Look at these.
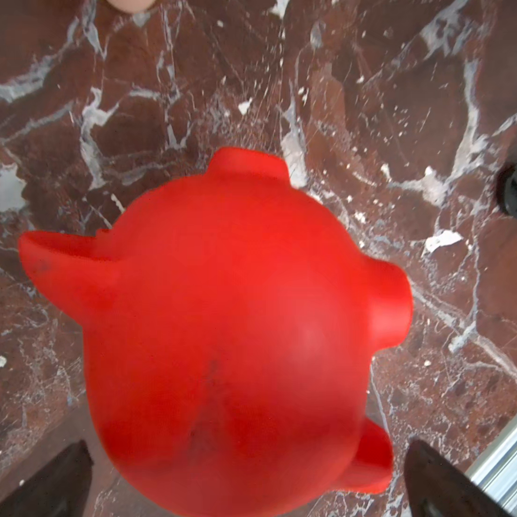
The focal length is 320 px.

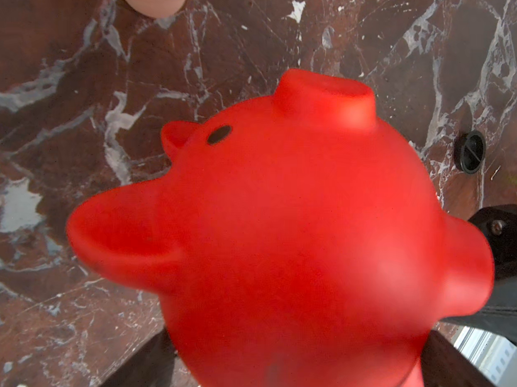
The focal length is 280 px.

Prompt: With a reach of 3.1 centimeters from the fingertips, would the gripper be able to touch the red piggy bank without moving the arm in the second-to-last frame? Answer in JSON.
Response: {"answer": false}

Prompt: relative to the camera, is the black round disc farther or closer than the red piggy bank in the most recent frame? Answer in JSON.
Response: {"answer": "farther"}

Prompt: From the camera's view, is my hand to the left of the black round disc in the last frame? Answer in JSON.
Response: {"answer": true}

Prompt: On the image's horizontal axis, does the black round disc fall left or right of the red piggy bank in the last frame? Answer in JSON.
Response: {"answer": "right"}

